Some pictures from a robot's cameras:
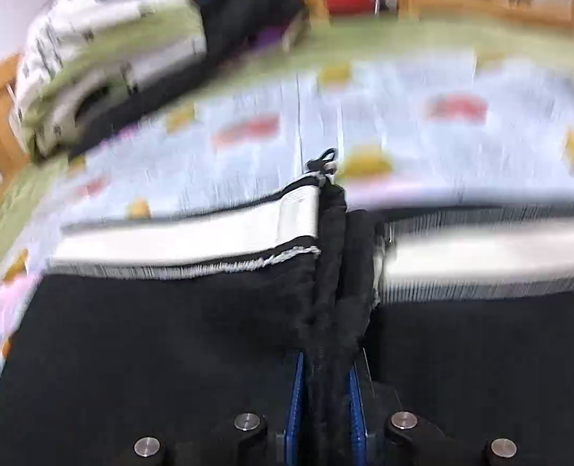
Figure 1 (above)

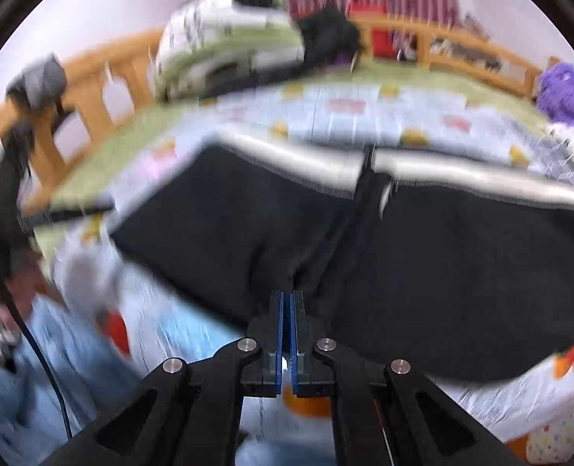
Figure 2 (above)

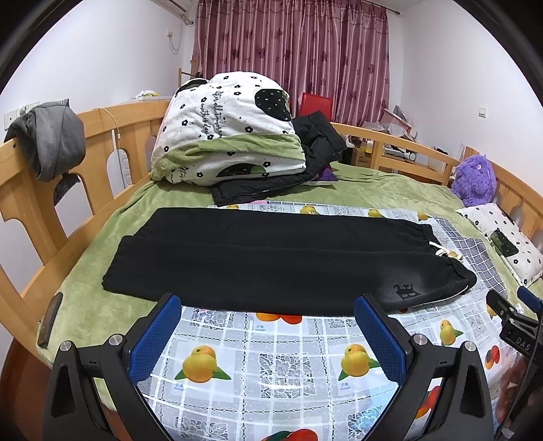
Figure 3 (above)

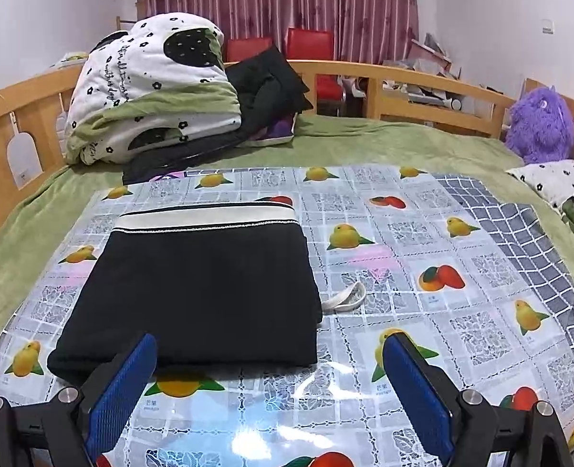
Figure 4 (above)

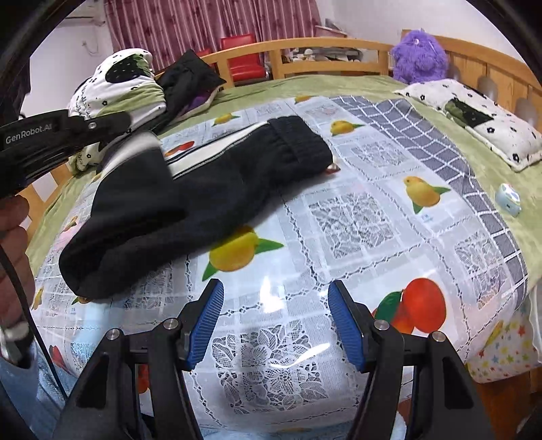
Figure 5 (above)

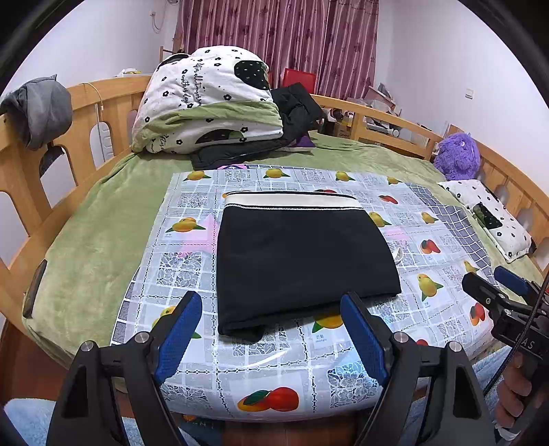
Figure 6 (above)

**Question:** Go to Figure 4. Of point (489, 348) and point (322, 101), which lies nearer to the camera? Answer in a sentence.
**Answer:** Measured from the camera, the closer of point (489, 348) and point (322, 101) is point (489, 348).

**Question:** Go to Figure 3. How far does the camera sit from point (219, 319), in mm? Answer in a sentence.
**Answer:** Measured from the camera, point (219, 319) is 341 millimetres away.

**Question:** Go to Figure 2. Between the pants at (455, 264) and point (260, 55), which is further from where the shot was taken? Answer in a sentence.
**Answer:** Comparing the pants at (455, 264) and point (260, 55), the more distant object is point (260, 55).

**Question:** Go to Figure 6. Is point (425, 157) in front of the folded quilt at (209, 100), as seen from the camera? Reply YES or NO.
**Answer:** NO

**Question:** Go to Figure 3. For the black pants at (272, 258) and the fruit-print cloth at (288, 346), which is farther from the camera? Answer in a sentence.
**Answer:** From the camera's viewpoint, the farther of the black pants at (272, 258) and the fruit-print cloth at (288, 346) is the black pants.

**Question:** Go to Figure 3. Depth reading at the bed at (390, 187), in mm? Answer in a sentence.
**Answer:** From where the picture was taken, the bed at (390, 187) is about 943 millimetres away.

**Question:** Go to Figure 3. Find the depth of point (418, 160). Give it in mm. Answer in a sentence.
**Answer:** The estimated depth of point (418, 160) from the camera is 1768 millimetres.

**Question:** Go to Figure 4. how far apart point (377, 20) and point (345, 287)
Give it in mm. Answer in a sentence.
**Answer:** distance from point (377, 20) to point (345, 287) is roughly 2538 millimetres

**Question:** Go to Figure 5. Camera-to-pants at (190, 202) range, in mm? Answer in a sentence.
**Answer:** The pants at (190, 202) have a depth from the camera of 271 millimetres.

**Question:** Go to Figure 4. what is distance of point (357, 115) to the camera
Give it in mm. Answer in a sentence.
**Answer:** In camera coordinates, point (357, 115) has a depth of 1901 millimetres.

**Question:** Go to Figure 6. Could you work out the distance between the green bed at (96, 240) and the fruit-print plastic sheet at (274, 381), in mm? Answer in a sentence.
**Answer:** The green bed at (96, 240) and the fruit-print plastic sheet at (274, 381) sit about 468 millimetres from each other.

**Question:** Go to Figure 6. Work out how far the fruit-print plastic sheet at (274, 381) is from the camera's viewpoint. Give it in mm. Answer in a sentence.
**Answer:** The estimated depth of the fruit-print plastic sheet at (274, 381) from the camera is 229 millimetres.

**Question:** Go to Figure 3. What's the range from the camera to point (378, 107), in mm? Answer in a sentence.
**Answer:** Seen from the camera, point (378, 107) lies at a depth of 1978 millimetres.

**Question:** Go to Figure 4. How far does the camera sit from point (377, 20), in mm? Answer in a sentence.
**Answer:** The camera depth at point (377, 20) is 1934 millimetres.

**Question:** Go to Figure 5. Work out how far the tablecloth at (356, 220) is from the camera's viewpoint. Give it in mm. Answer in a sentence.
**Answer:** The tablecloth at (356, 220) sits 212 millimetres from the camera.

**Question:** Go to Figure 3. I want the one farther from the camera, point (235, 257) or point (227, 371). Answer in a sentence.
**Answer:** Ranking point (235, 257) and point (227, 371) by depth, the farther comes out as point (235, 257).

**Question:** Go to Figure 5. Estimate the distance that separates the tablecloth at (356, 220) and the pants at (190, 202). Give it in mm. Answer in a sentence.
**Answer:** The estimated distance from the pants at (190, 202) to the tablecloth at (356, 220) is 215 millimetres.

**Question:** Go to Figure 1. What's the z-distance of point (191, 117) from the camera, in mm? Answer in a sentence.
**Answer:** The distance between the lens and point (191, 117) is 487 millimetres.

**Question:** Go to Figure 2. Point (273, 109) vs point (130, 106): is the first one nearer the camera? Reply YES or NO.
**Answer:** YES

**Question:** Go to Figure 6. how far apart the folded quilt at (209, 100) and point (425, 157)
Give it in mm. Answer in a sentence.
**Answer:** Between the folded quilt at (209, 100) and point (425, 157), the distance is 1499 millimetres.

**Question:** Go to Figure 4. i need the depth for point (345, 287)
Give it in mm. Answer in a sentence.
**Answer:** Point (345, 287) lies at roughly 400 millimetres from the camera.

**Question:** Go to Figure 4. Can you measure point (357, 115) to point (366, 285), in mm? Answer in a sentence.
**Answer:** The Euclidean distance from point (357, 115) to point (366, 285) measures 1783 millimetres.

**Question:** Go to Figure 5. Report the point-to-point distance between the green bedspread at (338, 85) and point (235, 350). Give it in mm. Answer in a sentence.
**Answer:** As the crow flies, the green bedspread at (338, 85) to point (235, 350) is 1030 millimetres.

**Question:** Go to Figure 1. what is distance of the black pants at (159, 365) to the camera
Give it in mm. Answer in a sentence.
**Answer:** The depth of the black pants at (159, 365) is 139 millimetres.

